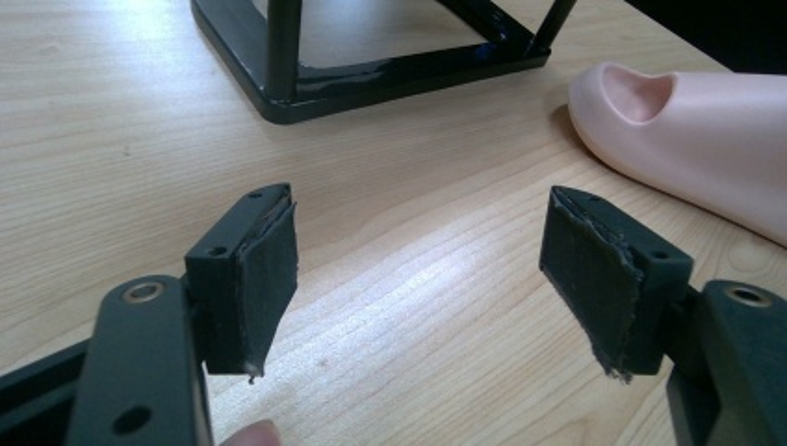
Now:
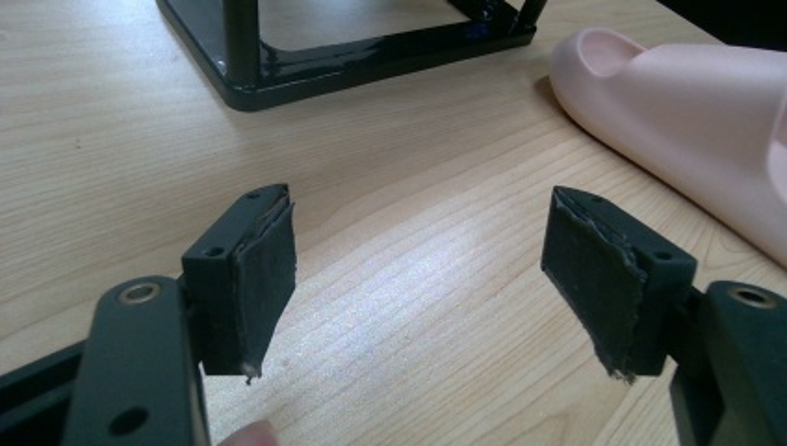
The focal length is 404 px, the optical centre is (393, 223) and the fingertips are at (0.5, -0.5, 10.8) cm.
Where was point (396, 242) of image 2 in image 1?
[424, 252]
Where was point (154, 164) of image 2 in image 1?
[197, 172]
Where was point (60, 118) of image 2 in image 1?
[110, 126]
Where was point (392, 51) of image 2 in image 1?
[415, 69]
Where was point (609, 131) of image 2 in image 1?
[622, 153]
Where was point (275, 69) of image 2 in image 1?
[309, 85]
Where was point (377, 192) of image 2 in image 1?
[405, 204]
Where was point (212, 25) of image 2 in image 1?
[249, 40]
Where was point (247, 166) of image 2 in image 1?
[283, 176]
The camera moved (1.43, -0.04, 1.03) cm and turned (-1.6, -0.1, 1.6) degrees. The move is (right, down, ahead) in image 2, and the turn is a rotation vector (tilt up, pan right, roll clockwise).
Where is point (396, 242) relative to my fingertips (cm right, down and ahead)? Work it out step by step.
In image 1: (424, 252)
Lens distortion: small
Corrected for the turn = (424, 252) rotated by (1.6, 0.1, -1.6) degrees = (425, 240)
Shift in x = 425 - 396 = 29 px
Pixels from centre = 425 - 393 = 32 px
Depth = (focal length * move right - pixels from centre * move ahead) / shift = (404 * 1.43 - 32 * 1.03) / 29 = (577.72 - 32.96) / 29 = 544.76 / 29 = 18.8 cm
Right of the camera = (x - centre x) * depth / focal length = (396 - 393) * 18.8 / 404 = 0.1 cm
Down from the camera = (y - centre y) * depth / focal length = (242 - 223) * 18.8 / 404 = 0.9 cm
From the fingertips = (right, down, depth) - fingertips = (0.1, 0.9, 18.8) - (0.5, -0.5, 10.8) = (-0.4, 1.4, 8.0) cm
If I closed now, would that point be between the fingertips? no
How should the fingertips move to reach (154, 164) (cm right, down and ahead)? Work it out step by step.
In image 1: (197, 172)
Lens distortion: small
Corrected for the turn = (197, 172) rotated by (1.6, 0.1, -1.6) degrees = (196, 166)
Shift in x = 196 - 154 = 42 px
Pixels from centre = 196 - 393 = -197 px
Depth = (focal length * move right - pixels from centre * move ahead) / shift = (404 * 1.43 - (-197) * 1.03) / 42 = (577.72 - (-202.91)) / 42 = 780.63 / 42 = 18.6 cm
Right of the camera = (x - centre x) * depth / focal length = (154 - 393) * 18.6 / 404 = -11.0 cm
Down from the camera = (y - centre y) * depth / focal length = (164 - 223) * 18.6 / 404 = -2.7 cm
From the fingertips = (right, down, depth) - fingertips = (-11.0, -2.7, 18.6) - (0.5, -0.5, 10.8) = (-11.5, -2.2, 7.8) cm
If I closed now, would that point be between the fingertips? no
